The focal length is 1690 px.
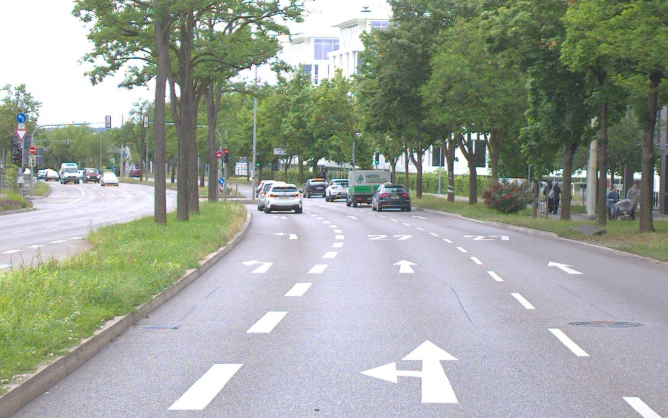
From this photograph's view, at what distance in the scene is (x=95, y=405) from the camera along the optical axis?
39.8 ft

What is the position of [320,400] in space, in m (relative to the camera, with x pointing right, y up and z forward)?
(-0.10, -1.39, 12.36)

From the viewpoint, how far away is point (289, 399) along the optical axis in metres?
12.5

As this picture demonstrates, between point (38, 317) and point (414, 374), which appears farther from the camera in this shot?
point (38, 317)

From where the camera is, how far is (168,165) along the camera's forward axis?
45.1 m

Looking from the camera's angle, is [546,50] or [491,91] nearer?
[546,50]

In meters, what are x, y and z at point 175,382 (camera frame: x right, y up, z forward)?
(-1.27, -1.38, 13.52)

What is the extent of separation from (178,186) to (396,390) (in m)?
32.7

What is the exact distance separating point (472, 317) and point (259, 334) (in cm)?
351

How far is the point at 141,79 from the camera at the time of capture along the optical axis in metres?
65.6

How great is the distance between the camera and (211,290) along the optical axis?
2494 cm

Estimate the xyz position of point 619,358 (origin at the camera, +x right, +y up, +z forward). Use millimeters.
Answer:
(2604, -1354, 15378)

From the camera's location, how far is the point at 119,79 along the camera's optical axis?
63.3 metres

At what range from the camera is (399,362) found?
1501 cm

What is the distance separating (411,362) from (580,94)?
4523 centimetres

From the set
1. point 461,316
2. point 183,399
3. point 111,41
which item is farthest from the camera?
point 111,41

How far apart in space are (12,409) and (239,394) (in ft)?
6.96

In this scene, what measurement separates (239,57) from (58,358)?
40.0 metres

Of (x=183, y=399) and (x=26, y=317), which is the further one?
(x=26, y=317)

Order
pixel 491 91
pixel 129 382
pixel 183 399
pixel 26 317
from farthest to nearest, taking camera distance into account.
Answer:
1. pixel 491 91
2. pixel 26 317
3. pixel 129 382
4. pixel 183 399

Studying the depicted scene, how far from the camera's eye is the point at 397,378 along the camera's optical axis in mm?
13825

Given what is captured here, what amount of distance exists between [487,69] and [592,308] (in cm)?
5603

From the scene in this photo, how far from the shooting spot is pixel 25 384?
39.2 ft
